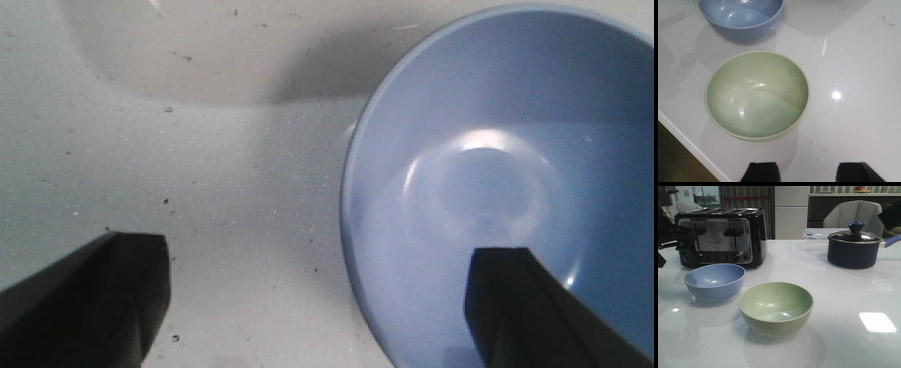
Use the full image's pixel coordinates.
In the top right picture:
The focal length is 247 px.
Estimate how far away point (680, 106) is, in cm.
37.4
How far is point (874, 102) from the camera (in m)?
0.393
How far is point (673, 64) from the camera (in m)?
0.408
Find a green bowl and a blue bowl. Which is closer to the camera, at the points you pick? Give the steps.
Green bowl: pixel (757, 95), depth ≈ 37.1 cm
Blue bowl: pixel (741, 15), depth ≈ 46.7 cm
Depths: 37.1 < 46.7
Answer: green bowl
